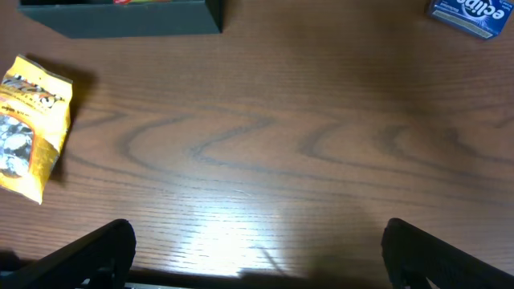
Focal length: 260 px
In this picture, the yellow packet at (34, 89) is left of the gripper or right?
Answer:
left
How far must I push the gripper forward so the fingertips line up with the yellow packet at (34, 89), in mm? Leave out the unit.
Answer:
236
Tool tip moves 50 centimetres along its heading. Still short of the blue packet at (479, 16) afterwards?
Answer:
No.
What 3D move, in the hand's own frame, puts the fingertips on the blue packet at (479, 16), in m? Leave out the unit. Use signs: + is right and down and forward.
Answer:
[0.244, -0.080, 0.246]
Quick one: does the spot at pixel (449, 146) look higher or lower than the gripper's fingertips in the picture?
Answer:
Higher.
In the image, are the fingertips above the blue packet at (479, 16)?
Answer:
No.
